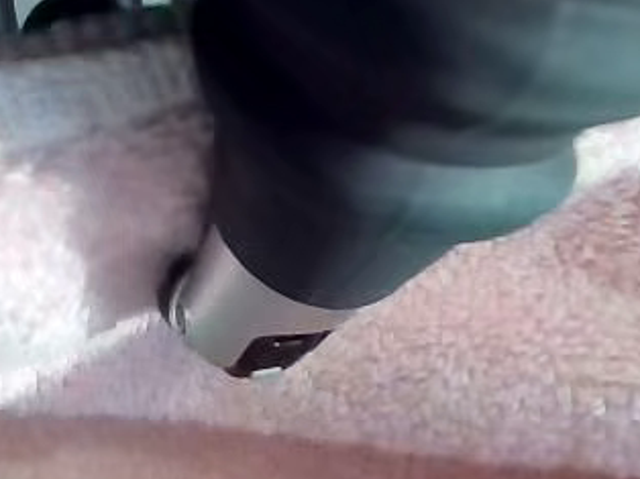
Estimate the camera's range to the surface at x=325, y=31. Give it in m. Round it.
About 0.06 m

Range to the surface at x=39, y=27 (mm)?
About 110 mm

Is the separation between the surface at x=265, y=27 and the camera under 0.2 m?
Yes

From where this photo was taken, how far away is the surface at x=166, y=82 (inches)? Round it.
About 4 in

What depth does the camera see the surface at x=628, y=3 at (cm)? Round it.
About 7 cm

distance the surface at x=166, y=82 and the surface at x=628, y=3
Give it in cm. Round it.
About 7 cm

